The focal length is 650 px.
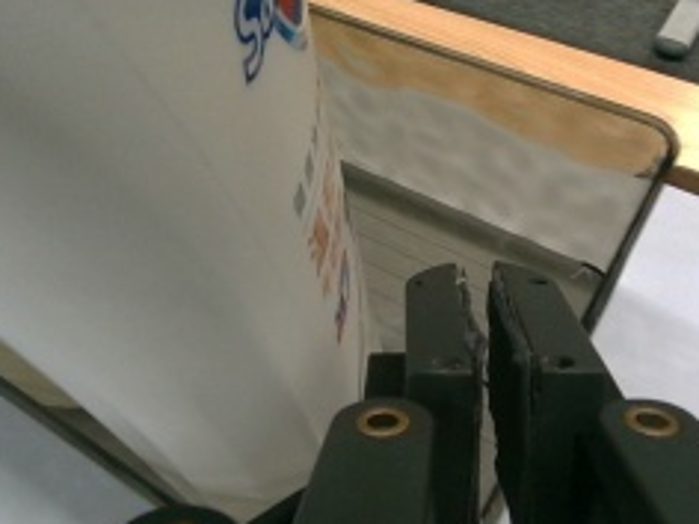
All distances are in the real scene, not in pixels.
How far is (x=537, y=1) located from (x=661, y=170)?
1.350 m

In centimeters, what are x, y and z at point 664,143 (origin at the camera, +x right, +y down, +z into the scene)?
(8.9, -3.4, 17.4)

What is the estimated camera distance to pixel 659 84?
12.64 inches

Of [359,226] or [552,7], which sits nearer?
[359,226]

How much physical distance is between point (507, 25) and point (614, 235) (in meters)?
1.240

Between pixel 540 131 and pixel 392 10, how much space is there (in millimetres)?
203

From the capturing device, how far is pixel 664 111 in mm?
308

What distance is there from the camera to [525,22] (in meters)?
1.328

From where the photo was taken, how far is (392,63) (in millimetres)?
221

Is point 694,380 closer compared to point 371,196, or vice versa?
point 694,380

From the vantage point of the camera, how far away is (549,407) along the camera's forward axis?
7.3 cm

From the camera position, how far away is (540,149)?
0.691ft

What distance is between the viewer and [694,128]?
299 millimetres

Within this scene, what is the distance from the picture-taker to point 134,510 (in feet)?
0.686

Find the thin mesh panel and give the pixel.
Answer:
[490, 173]

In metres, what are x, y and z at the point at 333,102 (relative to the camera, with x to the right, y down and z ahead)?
(-0.006, -0.063, 0.258)

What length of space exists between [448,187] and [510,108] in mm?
55

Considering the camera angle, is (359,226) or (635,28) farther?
(635,28)
